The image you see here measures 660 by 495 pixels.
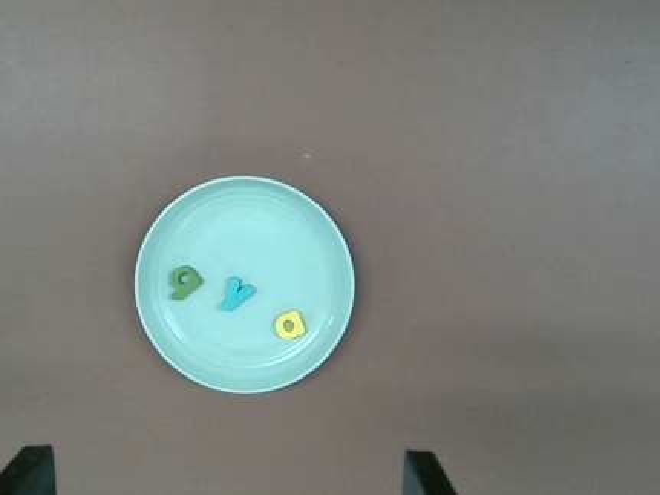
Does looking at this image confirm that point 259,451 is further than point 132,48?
Yes

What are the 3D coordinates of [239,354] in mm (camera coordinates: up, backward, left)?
(-101, -555, 86)

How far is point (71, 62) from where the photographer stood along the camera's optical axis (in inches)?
20.55

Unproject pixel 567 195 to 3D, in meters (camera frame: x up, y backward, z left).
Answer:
(0.047, -0.561, -0.215)

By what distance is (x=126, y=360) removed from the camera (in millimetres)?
555

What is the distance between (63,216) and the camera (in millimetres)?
537

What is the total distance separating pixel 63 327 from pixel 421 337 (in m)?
0.342

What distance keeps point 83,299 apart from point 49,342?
0.055m

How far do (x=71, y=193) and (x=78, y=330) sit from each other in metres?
0.131

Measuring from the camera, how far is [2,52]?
20.37 inches

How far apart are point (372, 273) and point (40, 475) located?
438 millimetres

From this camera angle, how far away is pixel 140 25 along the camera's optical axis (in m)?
0.522

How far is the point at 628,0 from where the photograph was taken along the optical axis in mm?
545

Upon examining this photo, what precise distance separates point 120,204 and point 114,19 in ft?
0.553

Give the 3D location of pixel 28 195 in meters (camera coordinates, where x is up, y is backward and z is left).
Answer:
(0.049, -0.533, 0.284)

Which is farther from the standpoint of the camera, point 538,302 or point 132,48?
point 538,302

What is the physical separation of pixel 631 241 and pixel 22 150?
1.873 feet

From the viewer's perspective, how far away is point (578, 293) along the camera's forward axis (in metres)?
0.571

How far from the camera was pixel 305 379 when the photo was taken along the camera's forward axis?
1.857 feet

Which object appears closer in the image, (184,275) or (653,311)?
(184,275)

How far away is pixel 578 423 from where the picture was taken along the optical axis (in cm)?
58.5
